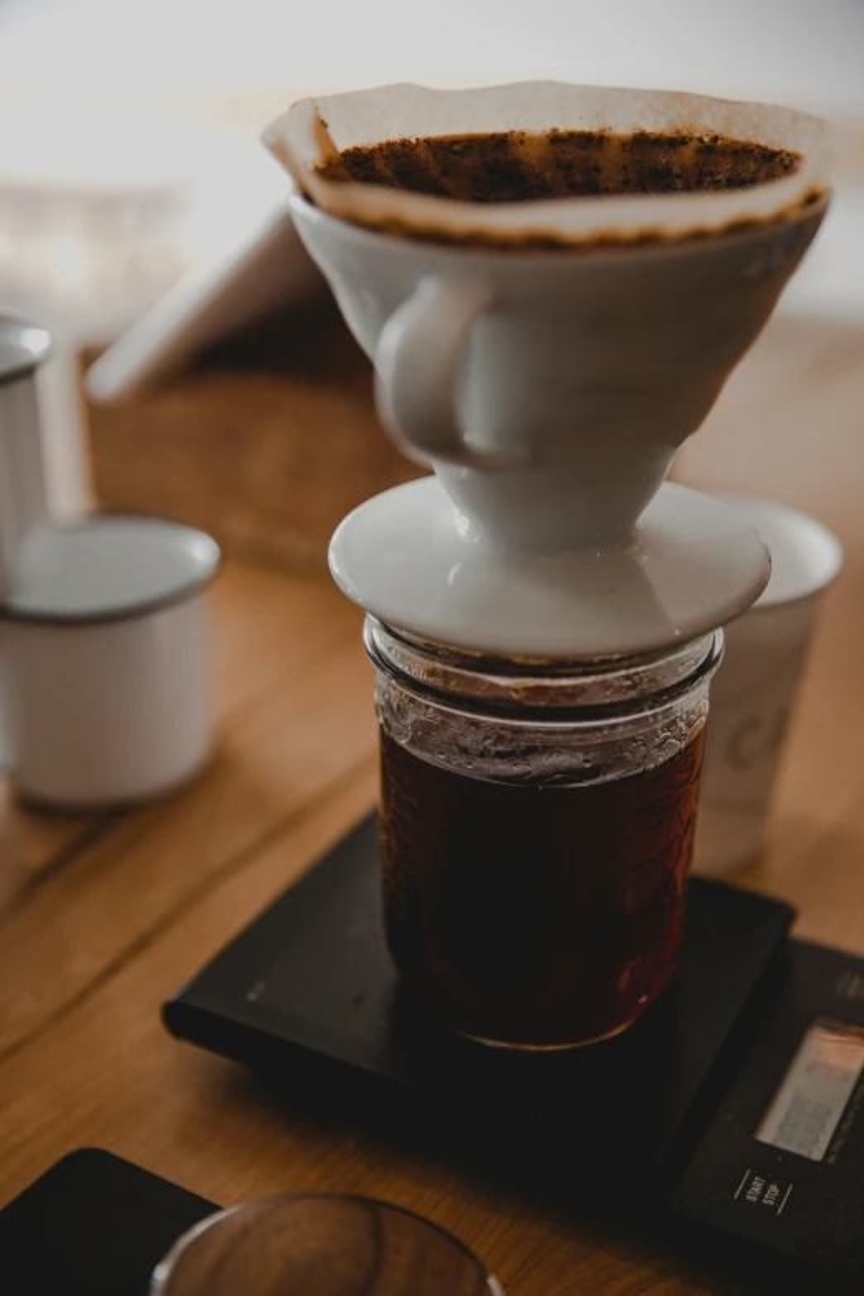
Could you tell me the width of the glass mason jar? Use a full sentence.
A gripper closing on the glass mason jar needs an opening of about 6.9 cm.
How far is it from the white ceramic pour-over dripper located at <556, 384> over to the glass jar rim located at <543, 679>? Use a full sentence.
The straight-line distance between the white ceramic pour-over dripper located at <556, 384> and the glass jar rim located at <543, 679> is 7.6 cm.
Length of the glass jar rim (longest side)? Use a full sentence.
At full length, the glass jar rim measures close to 7.1 cm.
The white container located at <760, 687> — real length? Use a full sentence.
The span of the white container located at <760, 687> along its longest direction is 9.9 cm.
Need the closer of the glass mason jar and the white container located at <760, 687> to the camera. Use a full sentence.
Comparing how far the glass mason jar and the white container located at <760, 687> are from the camera, the nearer is the glass mason jar.
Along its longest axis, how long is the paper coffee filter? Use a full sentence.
Tip to tip, the paper coffee filter measures about 11.4 cm.
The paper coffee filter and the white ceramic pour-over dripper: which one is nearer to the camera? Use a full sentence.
Looking at the paper coffee filter and the white ceramic pour-over dripper, what sits nearer the lens is the white ceramic pour-over dripper.
